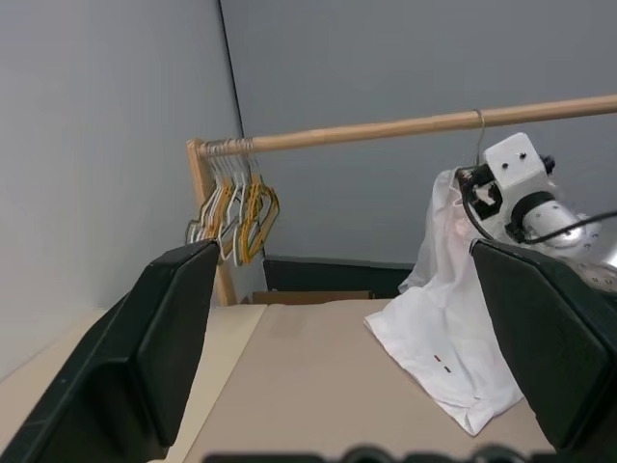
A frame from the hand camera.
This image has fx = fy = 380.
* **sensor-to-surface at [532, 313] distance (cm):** 8
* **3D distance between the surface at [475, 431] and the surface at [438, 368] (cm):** 11
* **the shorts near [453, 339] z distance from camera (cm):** 54
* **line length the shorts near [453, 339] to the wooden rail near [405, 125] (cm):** 35
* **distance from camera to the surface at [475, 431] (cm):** 40
